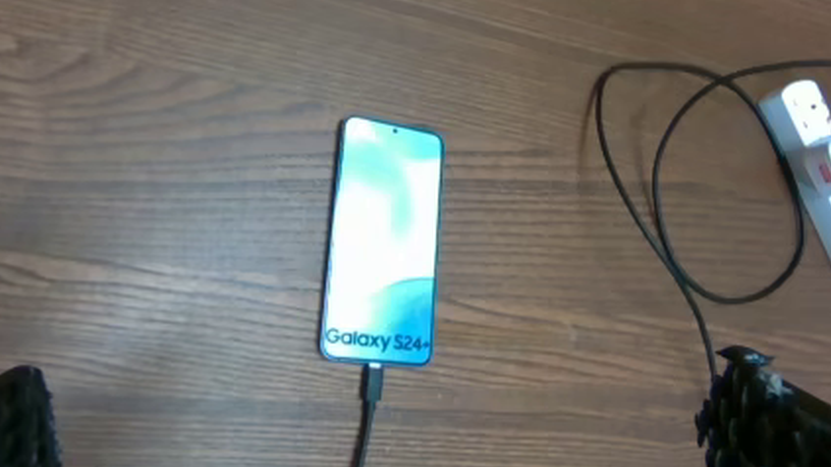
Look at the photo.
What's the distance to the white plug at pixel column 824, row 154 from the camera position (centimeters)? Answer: roughly 55.4cm
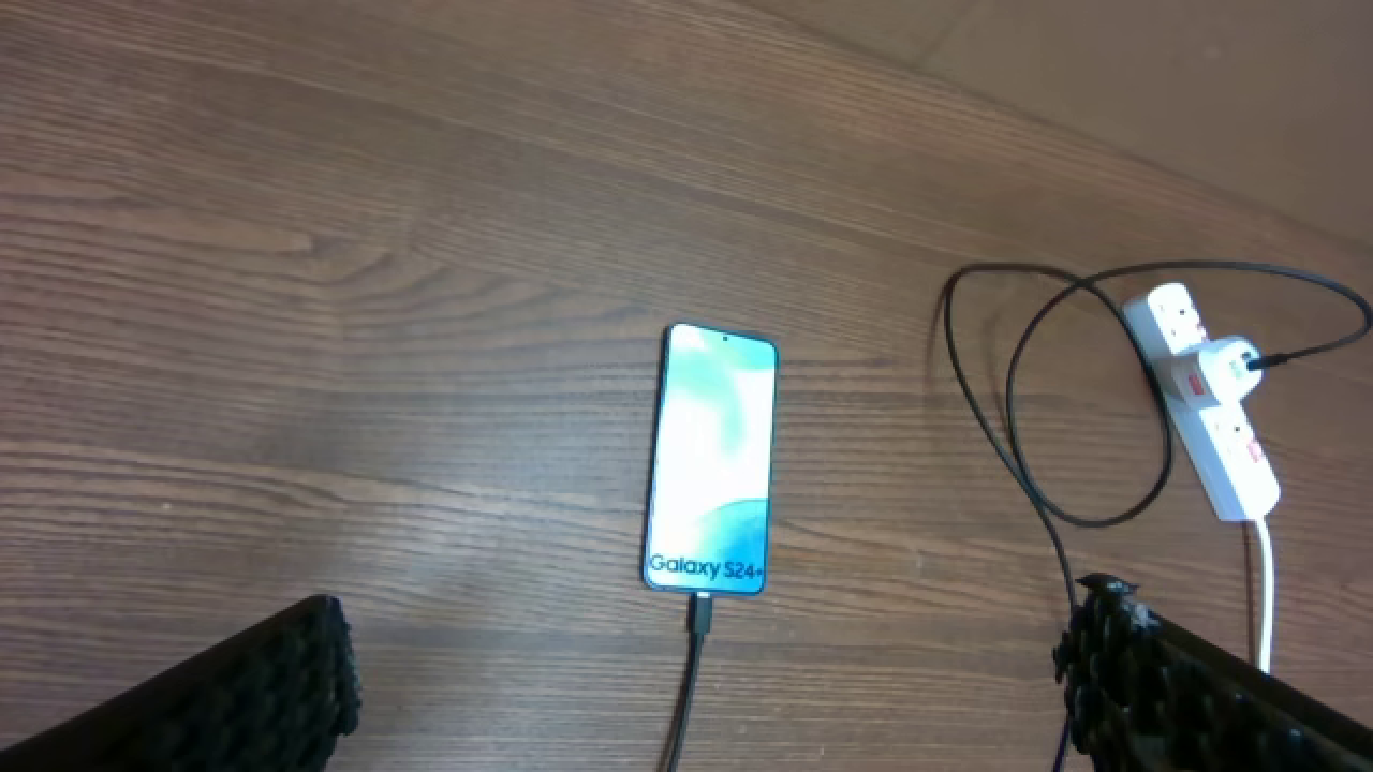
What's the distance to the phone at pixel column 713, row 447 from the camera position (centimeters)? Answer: roughly 42.0cm
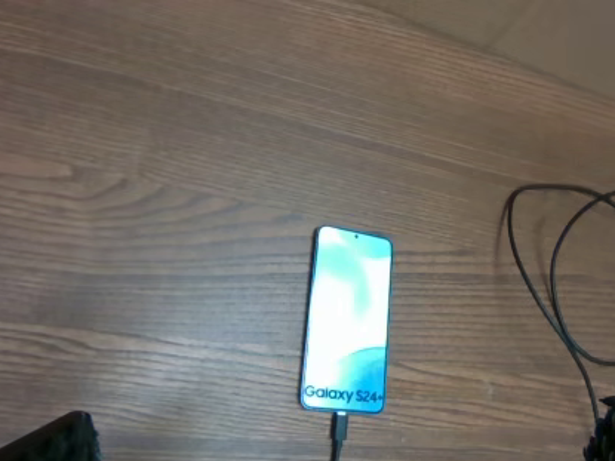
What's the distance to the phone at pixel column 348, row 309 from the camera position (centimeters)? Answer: roughly 42.2cm
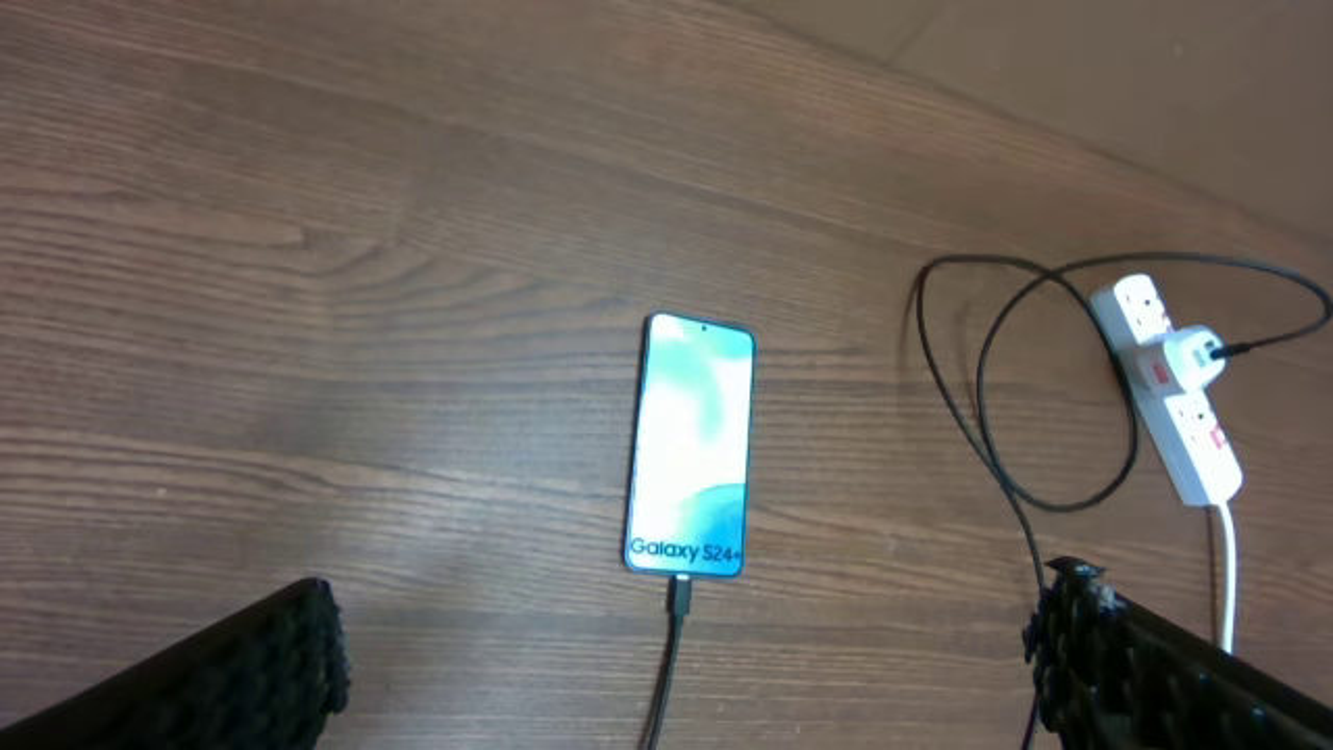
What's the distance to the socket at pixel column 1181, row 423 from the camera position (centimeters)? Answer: roughly 57.4cm
